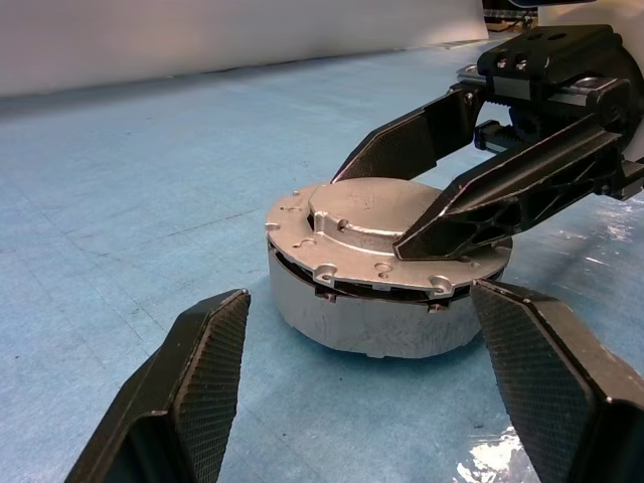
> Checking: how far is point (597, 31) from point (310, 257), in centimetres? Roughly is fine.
Approximately 13cm.
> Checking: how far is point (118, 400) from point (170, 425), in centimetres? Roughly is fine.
Approximately 1cm.
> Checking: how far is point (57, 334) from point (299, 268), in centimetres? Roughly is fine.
Approximately 10cm.
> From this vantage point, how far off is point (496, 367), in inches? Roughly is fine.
Approximately 4in.
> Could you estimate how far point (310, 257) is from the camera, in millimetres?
Approximately 129mm.
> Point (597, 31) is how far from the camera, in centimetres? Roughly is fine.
Approximately 13cm.
